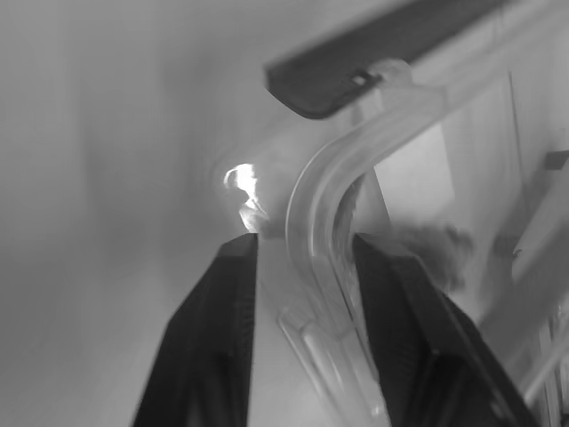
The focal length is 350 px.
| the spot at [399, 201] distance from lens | 16.4 centimeters |
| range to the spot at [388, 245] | 8.4 centimeters |
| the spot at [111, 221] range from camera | 10.5 centimeters |
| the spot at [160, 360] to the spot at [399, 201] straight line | 13.2 centimeters |
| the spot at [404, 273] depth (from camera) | 7.0 centimeters |
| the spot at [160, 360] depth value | 6.1 centimeters |
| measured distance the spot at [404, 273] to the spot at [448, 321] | 1.2 centimeters |
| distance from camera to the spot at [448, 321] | 6.2 centimeters |
